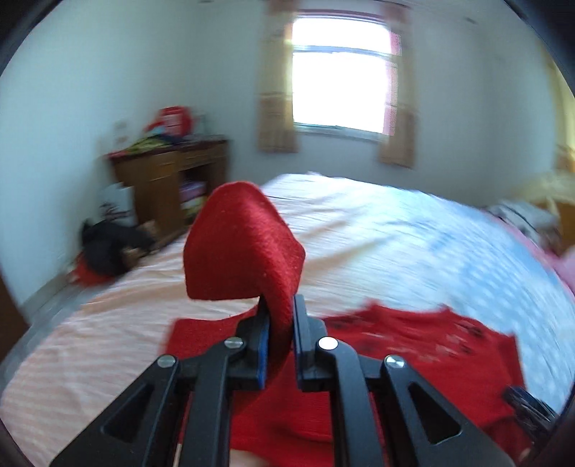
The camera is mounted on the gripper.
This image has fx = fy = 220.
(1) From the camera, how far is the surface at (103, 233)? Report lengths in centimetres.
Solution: about 116.7 cm
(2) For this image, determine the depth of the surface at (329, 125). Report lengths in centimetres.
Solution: about 193.2 cm
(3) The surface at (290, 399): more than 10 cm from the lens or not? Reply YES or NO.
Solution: YES
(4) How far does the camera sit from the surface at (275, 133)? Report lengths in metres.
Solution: about 1.952 m
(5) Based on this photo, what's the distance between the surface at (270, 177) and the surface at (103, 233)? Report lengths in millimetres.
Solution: about 1684 mm
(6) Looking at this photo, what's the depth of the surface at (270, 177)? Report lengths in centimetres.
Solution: about 225.3 cm
